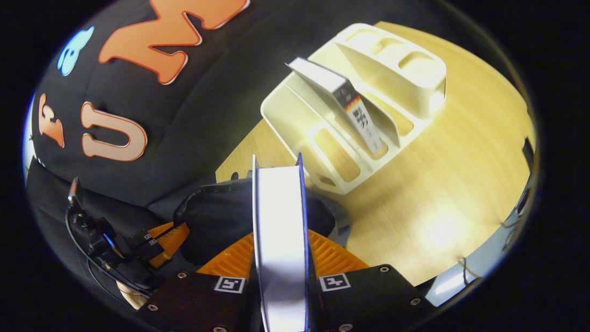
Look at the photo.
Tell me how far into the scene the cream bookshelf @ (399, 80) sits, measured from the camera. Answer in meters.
Looks like 0.247m.
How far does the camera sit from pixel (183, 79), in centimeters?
I'd say 36.8cm.
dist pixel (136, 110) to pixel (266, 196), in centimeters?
~57.8cm
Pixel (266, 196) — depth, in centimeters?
It's roughly 12.0cm from the lens.
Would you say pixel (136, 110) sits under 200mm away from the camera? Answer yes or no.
no
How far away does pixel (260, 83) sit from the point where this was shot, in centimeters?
That's 51.6cm.
